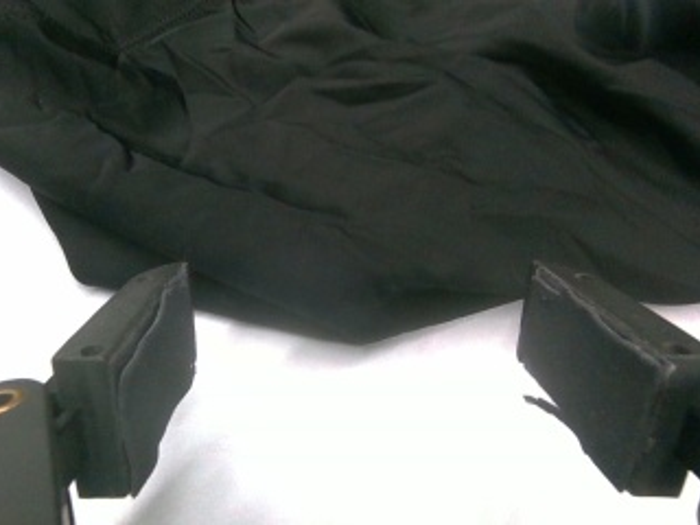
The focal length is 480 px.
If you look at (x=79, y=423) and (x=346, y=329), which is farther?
(x=346, y=329)

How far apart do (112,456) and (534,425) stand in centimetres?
10.9

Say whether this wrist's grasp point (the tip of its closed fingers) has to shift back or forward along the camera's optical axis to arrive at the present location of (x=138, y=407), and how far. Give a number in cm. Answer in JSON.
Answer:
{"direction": "back", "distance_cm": 4.6}

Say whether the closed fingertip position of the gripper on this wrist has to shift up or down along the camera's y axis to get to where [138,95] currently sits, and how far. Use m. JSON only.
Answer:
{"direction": "up", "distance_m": 0.062}

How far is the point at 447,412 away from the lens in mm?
128

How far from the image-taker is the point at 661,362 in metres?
0.07

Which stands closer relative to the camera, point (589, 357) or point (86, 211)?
point (589, 357)

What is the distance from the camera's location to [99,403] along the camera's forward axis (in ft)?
0.20

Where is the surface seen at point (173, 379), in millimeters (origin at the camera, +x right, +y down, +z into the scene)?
(-31, 21, 82)

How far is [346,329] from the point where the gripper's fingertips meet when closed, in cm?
1.8

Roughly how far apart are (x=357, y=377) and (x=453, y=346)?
3.1 centimetres

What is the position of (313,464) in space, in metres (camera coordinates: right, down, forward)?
(-0.009, 0.048, 0.112)

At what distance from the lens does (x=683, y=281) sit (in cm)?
17.5

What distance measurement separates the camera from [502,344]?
0.469 ft

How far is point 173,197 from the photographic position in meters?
0.13

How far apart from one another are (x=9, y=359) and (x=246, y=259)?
0.06 m

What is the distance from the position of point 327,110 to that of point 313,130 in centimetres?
1.1

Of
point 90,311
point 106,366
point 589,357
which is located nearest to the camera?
point 106,366

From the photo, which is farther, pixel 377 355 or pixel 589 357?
pixel 377 355

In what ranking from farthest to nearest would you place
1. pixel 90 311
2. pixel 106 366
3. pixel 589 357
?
1. pixel 90 311
2. pixel 589 357
3. pixel 106 366

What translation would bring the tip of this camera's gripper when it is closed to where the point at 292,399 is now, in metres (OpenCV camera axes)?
(-0.015, 0.027, 0.005)

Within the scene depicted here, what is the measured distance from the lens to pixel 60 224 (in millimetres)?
124

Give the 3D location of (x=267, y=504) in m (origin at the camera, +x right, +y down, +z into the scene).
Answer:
(-0.018, 0.054, 0.105)

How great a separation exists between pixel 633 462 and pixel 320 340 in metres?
0.07

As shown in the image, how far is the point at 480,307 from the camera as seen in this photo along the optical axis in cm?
13.9

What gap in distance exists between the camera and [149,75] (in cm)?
15.5

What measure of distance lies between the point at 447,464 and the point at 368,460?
0.02 metres
